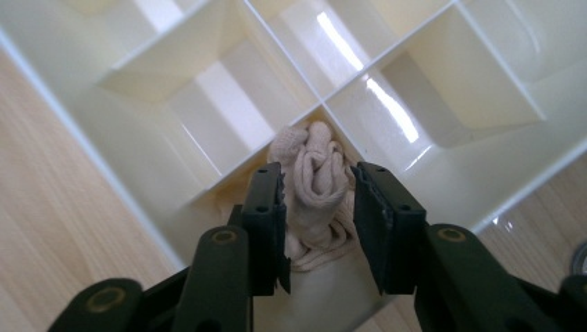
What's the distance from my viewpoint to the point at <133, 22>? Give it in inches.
6.3 in

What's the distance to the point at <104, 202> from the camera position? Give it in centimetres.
16.3 cm

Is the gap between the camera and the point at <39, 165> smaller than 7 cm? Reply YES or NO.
NO

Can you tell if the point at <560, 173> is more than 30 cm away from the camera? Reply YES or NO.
NO

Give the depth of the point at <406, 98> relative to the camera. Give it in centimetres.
15.9 cm

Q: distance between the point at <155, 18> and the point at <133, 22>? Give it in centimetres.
1.2 cm

